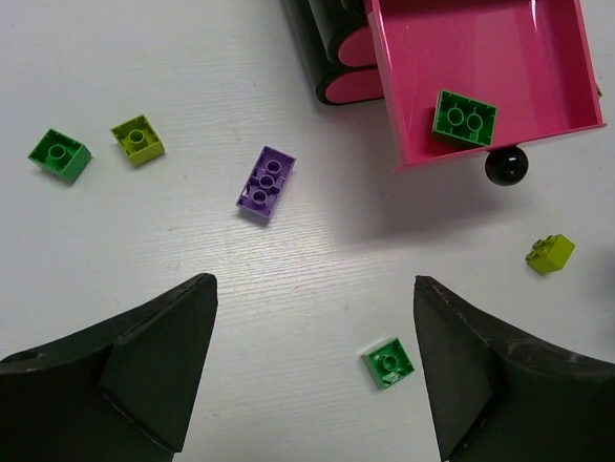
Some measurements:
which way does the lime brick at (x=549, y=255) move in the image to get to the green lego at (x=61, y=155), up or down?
Up
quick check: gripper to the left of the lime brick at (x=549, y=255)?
Yep
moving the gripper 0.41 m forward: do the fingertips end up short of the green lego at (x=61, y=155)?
Nope
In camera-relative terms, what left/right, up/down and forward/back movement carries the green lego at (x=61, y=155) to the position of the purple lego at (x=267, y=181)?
0.168 m to the right / 0.017 m down / 0.038 m forward
